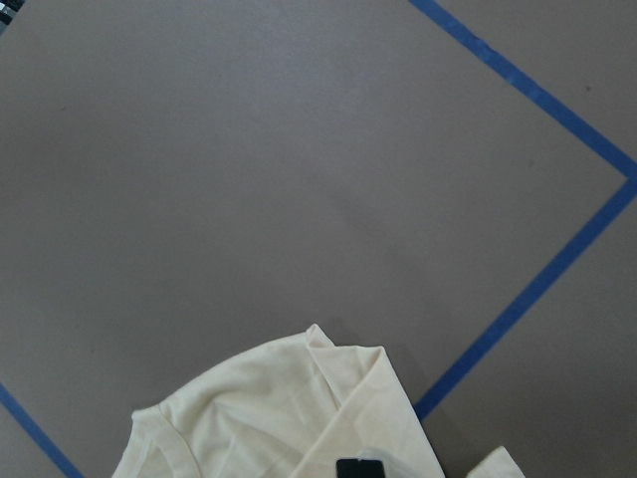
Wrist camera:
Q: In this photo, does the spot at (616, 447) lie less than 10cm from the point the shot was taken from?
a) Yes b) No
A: b)
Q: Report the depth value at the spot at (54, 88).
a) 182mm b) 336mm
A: b)
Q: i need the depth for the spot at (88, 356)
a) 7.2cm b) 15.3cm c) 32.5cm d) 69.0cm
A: c)
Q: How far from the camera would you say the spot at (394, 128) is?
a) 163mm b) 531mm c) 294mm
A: c)
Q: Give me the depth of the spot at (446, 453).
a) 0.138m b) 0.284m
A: b)
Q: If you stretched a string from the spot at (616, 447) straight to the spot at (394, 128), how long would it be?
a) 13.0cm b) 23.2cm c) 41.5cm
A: b)
